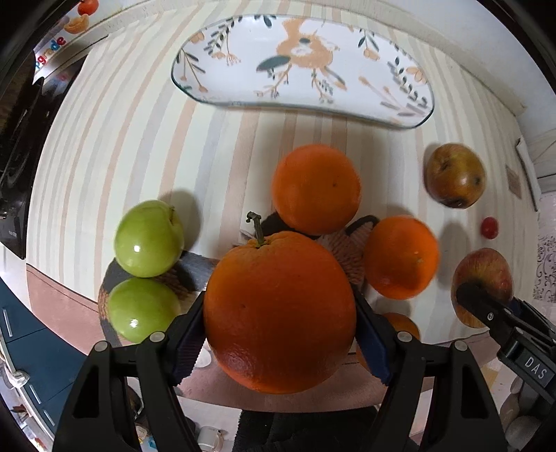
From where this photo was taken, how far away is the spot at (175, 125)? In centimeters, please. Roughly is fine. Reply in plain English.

Measured from the camera, the spot at (175, 125) is 17 centimeters away.

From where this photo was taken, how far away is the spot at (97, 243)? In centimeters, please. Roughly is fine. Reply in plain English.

Measured from the camera, the spot at (97, 243) is 16 centimeters away.

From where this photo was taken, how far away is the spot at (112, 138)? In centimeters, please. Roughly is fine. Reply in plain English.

Measured from the camera, the spot at (112, 138) is 16 centimeters away.

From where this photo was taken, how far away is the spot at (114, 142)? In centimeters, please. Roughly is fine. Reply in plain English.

Measured from the camera, the spot at (114, 142) is 16 centimeters away.

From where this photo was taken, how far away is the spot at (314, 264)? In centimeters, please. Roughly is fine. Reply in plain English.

Measured from the camera, the spot at (314, 264) is 8 centimeters away.

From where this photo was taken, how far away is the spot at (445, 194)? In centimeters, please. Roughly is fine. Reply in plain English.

Measured from the camera, the spot at (445, 194) is 15 centimeters away.

